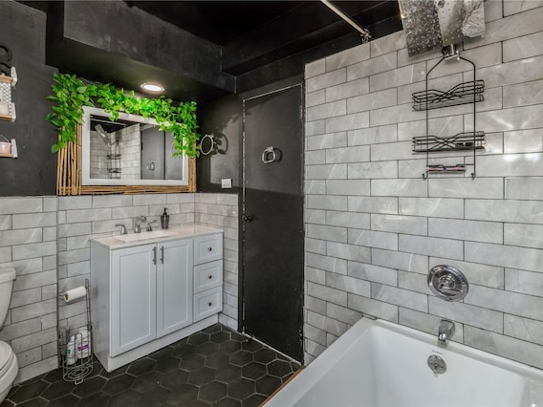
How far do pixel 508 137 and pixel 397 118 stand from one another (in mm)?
569

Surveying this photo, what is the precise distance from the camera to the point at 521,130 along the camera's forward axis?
4.39ft

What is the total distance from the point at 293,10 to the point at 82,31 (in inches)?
55.8

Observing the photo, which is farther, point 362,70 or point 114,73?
point 114,73

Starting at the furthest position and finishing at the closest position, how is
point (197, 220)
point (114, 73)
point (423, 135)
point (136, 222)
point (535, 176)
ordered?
1. point (197, 220)
2. point (136, 222)
3. point (114, 73)
4. point (423, 135)
5. point (535, 176)

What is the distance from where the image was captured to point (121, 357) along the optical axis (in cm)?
235

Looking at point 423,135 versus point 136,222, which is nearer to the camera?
point 423,135

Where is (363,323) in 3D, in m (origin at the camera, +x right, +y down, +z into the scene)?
(0.60, 0.77, 1.82)

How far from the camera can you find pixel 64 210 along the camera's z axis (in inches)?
94.9

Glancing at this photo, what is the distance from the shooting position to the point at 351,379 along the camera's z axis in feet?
5.08

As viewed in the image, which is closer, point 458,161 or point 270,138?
point 458,161

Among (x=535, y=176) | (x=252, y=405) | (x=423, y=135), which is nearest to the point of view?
(x=535, y=176)

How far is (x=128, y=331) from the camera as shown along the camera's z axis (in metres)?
2.33

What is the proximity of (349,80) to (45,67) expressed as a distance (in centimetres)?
229

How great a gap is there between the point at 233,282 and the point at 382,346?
1596 millimetres

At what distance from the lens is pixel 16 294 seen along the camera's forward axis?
2144 mm

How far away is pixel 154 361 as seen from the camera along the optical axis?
7.95 feet

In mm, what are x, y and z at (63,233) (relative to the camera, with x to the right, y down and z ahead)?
(-1715, 249, 2407)

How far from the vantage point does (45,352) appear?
2.27m

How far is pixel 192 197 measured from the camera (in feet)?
11.0

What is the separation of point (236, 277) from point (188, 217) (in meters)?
0.95

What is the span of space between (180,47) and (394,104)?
1773 millimetres

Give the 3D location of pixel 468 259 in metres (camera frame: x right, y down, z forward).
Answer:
(1.07, 0.30, 1.51)
